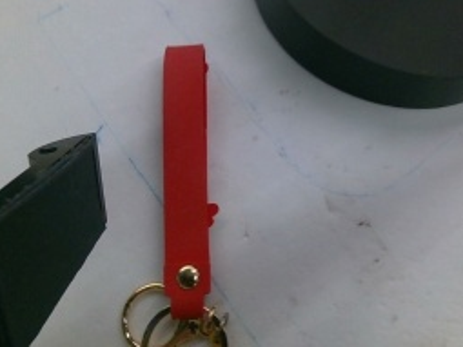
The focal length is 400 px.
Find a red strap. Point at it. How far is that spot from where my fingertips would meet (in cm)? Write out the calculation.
Where the fingertips would meet: pixel (284, 155), depth ≈ 11.4 cm
Red strap: pixel (189, 211), depth ≈ 14.6 cm
Forward = object depth - fingertip depth = 14.6 - 11.4 = 3.2 cm
Right of the fingertips ≈ -3.2 cm
Down from the fingertips ≈ 2.3 cm
Distance = √(forward² + right² + down²) = √(3.2² + (-3.2)² + 2.3²) = 5.1 cm
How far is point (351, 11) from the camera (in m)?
0.194
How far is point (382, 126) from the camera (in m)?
0.175
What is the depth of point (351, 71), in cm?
16.4
